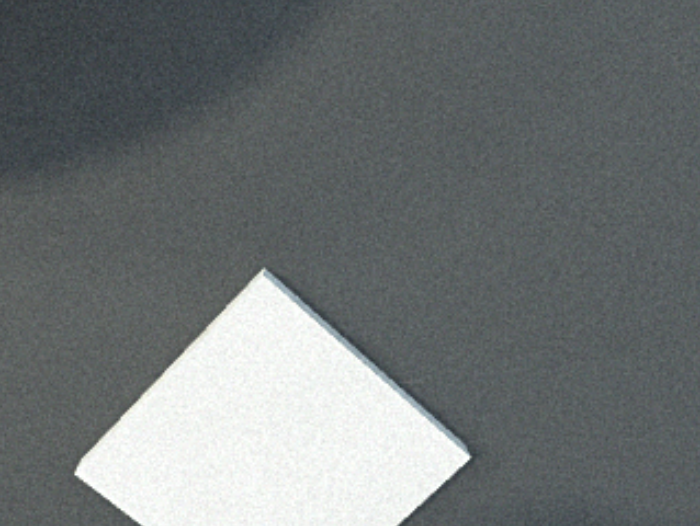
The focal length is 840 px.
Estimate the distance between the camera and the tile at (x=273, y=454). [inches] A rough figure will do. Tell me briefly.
Close to 6 inches.
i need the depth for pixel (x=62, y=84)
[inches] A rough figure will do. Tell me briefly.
Somewhere near 6 inches.
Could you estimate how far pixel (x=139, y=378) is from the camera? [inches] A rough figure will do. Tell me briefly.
It's roughly 6 inches from the lens.
